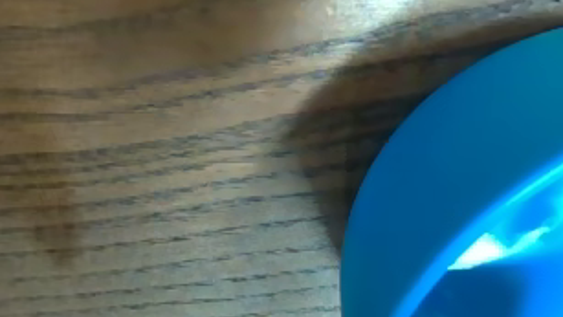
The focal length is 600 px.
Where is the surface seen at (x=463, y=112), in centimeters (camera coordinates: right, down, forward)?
(2.5, -0.6, 8.0)

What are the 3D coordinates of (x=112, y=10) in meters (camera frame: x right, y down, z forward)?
(-0.025, -0.023, 0.094)

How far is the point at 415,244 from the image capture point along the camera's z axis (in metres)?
0.064

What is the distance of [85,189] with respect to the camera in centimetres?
10.7

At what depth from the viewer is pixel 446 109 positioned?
0.085 m

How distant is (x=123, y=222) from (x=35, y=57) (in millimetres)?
32

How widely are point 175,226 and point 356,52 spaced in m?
0.045

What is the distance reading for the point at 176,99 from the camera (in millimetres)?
100

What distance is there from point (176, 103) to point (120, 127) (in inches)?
0.41

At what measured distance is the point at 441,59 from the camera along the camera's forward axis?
97 mm

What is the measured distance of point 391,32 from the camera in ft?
0.311

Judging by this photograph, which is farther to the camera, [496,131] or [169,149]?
[169,149]

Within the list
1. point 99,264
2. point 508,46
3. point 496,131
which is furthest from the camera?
point 99,264

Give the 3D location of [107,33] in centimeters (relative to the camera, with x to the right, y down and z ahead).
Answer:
(-2.7, -1.9, 9.5)

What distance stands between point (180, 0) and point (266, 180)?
3.3 cm

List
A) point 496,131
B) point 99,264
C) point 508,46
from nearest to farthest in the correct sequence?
1. point 496,131
2. point 508,46
3. point 99,264

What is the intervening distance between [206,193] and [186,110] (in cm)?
1.6

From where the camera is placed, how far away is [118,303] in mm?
117

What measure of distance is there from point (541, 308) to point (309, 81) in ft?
0.213

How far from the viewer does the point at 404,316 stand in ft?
0.194

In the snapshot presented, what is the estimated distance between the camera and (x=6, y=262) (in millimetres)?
113

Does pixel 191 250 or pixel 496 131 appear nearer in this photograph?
pixel 496 131
